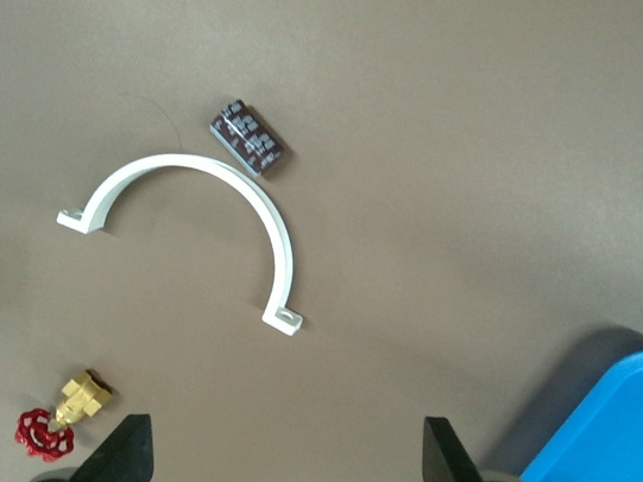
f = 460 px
Which way does the shallow bright blue plastic tray at (x=623, y=449) have to go in the picture to reach the white curved bracket at (x=89, y=220)? Up or down?
Up.

Moving the gripper 45 cm ahead, are its fingertips carried past the white curved bracket at (x=89, y=220)?
Yes.

To keep away from the white curved bracket at (x=89, y=220), should the gripper head left or head right?
Right.

